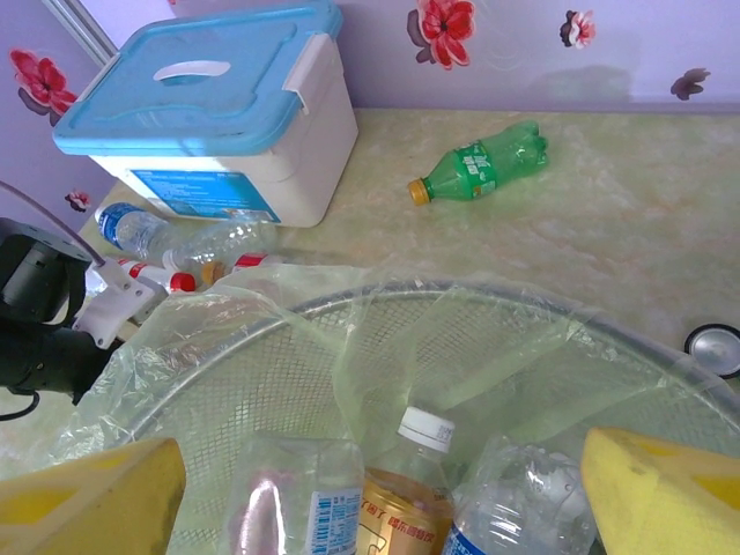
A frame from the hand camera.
**Question:** Align with the green bottle: left or right? Return JSON.
**Answer:** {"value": "right"}

**Question:** Align with the blue-white label at (x=335, y=509): left or right? Return JSON.
**Answer:** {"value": "left"}

**Question:** up or down in the cam view to aim at the blue-white label at (x=335, y=509)
Return JSON.
**Answer:** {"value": "down"}

**Question:** How far to go forward till I'm level with the blue-white label at (x=335, y=509) in mm? Roughly is fine. Return JSON.
**Answer:** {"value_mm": 71}

